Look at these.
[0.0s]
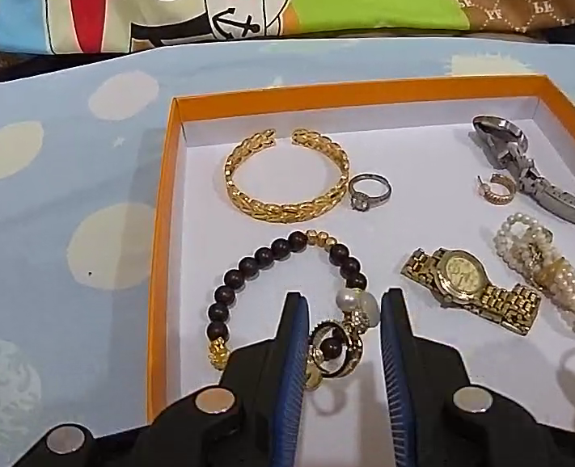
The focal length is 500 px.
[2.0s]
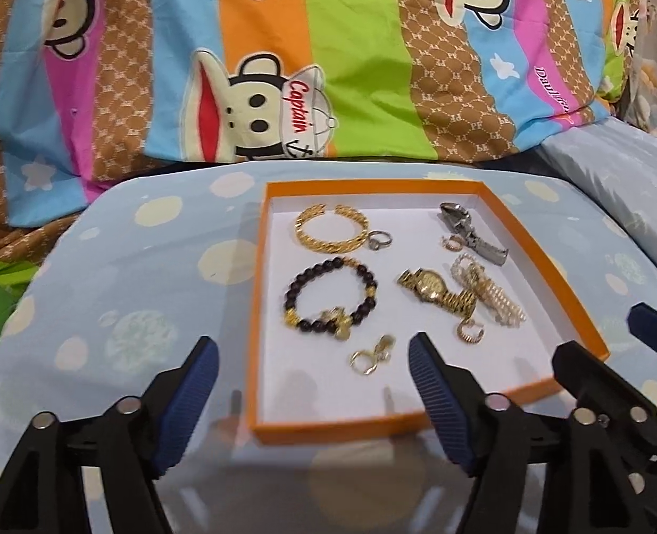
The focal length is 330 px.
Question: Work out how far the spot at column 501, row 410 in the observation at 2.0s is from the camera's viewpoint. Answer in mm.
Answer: 70 mm

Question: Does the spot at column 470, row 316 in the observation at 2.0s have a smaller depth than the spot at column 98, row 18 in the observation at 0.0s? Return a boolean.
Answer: true

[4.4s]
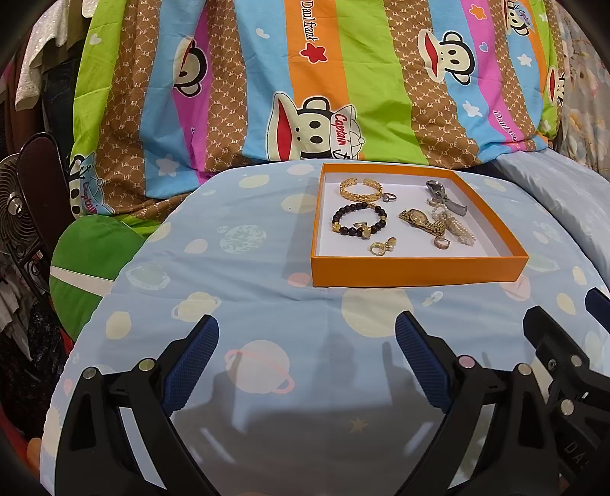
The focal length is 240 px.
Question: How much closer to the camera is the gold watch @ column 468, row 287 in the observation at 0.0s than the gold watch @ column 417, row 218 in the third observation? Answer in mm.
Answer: 55 mm

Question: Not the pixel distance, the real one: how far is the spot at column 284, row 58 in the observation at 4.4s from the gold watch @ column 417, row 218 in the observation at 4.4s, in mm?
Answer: 468 mm

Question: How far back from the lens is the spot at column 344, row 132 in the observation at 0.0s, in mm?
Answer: 257 mm

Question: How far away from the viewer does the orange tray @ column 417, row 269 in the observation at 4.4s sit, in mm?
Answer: 164 mm

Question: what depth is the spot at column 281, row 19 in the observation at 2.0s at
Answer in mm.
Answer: 367 mm

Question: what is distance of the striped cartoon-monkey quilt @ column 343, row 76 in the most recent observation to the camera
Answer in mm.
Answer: 436 mm

